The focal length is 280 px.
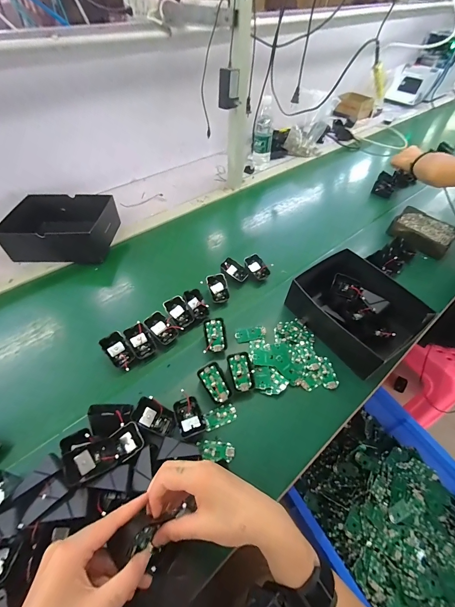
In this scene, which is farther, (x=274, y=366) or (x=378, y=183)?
(x=378, y=183)

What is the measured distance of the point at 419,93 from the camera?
63.97 inches

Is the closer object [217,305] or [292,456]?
[292,456]

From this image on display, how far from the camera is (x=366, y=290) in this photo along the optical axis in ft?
2.103

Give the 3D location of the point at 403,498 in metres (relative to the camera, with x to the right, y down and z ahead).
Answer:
(0.426, 0.474, 0.679)

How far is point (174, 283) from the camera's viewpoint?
3.323ft

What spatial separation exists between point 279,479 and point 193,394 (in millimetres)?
201

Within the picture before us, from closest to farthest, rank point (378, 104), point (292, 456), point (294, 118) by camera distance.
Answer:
point (292, 456) < point (294, 118) < point (378, 104)

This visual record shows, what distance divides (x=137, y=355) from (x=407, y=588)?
2.381 feet

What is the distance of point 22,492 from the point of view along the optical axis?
0.380 m

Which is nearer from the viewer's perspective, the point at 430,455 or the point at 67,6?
the point at 430,455

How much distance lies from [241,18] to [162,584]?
3.555 feet

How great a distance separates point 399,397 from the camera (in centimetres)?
127.3

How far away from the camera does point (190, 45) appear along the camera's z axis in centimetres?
86.2

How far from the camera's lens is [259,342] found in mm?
583

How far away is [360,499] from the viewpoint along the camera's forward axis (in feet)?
2.187

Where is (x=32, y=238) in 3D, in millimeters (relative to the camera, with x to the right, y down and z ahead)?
(-472, -156, 674)

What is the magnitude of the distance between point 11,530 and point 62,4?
4.257 ft

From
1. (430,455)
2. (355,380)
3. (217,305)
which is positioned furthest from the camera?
(430,455)

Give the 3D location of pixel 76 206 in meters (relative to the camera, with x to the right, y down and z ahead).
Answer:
(-0.452, -0.288, 0.834)

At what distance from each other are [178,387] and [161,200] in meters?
0.678

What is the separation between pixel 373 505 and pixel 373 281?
52.5 centimetres

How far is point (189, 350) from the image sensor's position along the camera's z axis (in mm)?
562
